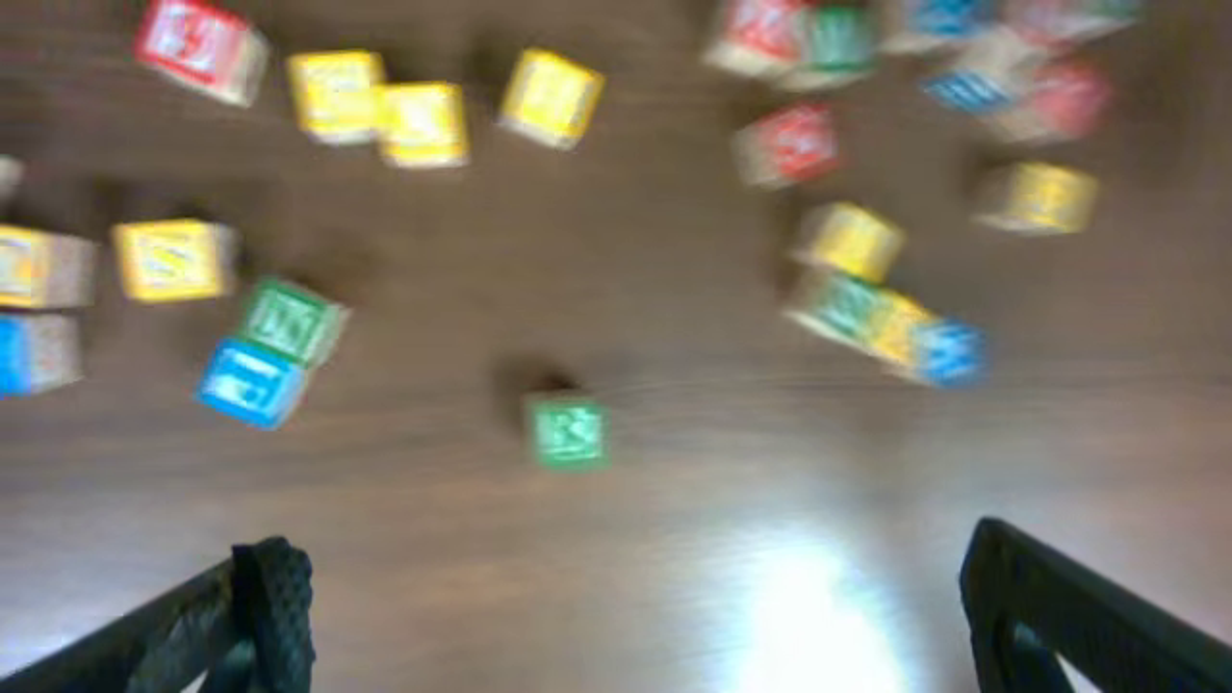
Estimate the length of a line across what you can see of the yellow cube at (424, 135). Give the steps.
Physical size ≈ 3.5 cm
Endpoints: (424, 83), (424, 166)
Size in pixels = 166 − 83 = 83 px
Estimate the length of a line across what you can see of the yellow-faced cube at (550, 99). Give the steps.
Physical size ≈ 3.8 cm
Endpoints: (533, 139), (567, 61)
Size in pixels = √((567 − 533)² + (139 − 61)²) = 85 px
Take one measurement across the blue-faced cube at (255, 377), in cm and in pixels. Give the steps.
Physical size ≈ 3.3 cm
Endpoints: (237, 419), (268, 350)
Size in pixels = √((268 − 237)² + (419 − 350)²) = 76 px
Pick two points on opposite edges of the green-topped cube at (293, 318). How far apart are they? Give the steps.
Physical size ≈ 3.0 cm
Endpoints: (278, 353), (307, 290)
Size in pixels = √((307 − 278)² + (353 − 290)²) = 69 px
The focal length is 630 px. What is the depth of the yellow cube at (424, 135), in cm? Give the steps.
Distance = focal length × physical size ÷ size in pixels = 630 × 3.5 ÷ 83 = 26.6 cm
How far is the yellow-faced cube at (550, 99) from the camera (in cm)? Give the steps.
Distance = focal length × physical size ÷ size in pixels = 630 × 3.8 ÷ 85 = 28.2 cm
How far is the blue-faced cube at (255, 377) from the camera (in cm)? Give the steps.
Distance = focal length × physical size ÷ size in pixels = 630 × 3.3 ÷ 76 = 27.4 cm
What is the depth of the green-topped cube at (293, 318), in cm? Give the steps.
Distance = focal length × physical size ÷ size in pixels = 630 × 3.0 ÷ 69 = 27.4 cm
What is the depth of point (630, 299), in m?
0.332
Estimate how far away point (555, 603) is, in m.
0.344
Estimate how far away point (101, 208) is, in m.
0.275
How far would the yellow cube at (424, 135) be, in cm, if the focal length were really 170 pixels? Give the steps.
Distance = focal length × physical size ÷ size in pixels = 170 × 3.5 ÷ 83 = 7.2 cm
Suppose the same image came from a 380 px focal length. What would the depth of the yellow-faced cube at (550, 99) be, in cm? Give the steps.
Distance = focal length × physical size ÷ size in pixels = 380 × 3.8 ÷ 85 = 17.0 cm
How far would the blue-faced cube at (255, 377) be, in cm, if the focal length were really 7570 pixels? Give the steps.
Distance = focal length × physical size ÷ size in pixels = 7570 × 3.3 ÷ 76 = 328.7 cm
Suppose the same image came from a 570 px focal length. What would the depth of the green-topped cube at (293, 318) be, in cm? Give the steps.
Distance = focal length × physical size ÷ size in pixels = 570 × 3.0 ÷ 69 = 24.8 cm
